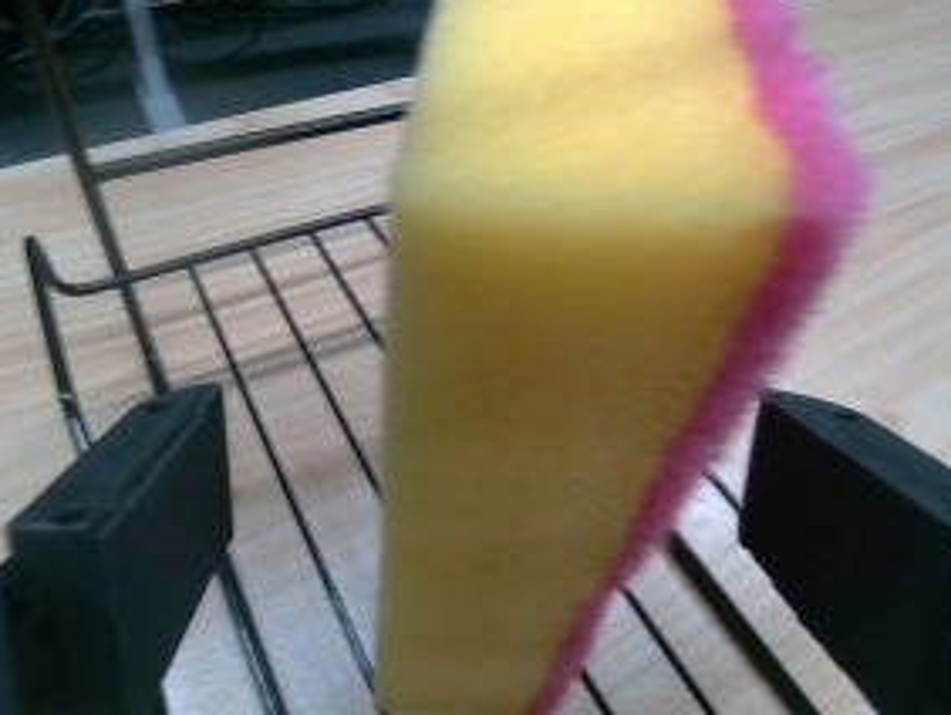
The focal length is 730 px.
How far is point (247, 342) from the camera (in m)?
0.228
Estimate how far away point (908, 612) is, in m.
0.076
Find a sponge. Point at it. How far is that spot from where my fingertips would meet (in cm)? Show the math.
Where the fingertips would meet: at (477, 440), depth ≈ 11.4 cm
Sponge: at (625, 197), depth ≈ 4.6 cm
Forward = object depth - fingertip depth = 4.6 - 11.4 = -6.8 cm
Right of the fingertips ≈ 0.4 cm
Down from the fingertips ≈ -2.0 cm
Straight-line distance = √(forward² + right² + down²) = √((-6.8)² + 0.4² + (-2.0)²) = 7.1 cm
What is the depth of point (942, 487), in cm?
7.8
